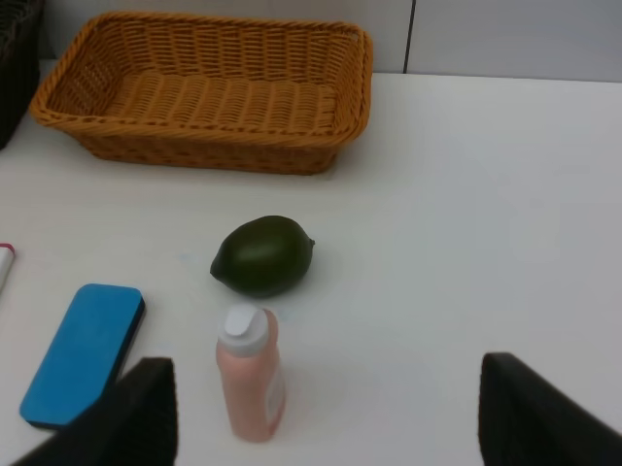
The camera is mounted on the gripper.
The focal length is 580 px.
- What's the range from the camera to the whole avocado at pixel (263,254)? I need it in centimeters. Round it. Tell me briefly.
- I'd say 42 cm.
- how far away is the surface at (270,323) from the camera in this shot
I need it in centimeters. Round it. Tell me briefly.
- Looks like 32 cm.
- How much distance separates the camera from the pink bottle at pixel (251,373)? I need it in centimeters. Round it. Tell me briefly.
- 31 cm, roughly.
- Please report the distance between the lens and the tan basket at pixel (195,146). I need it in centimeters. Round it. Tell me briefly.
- Somewhere near 50 cm.
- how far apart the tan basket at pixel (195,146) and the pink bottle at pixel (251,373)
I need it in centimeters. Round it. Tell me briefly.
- I get 25 cm.
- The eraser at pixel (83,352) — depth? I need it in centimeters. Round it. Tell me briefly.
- About 40 cm from the camera.
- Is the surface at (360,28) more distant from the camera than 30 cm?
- Yes
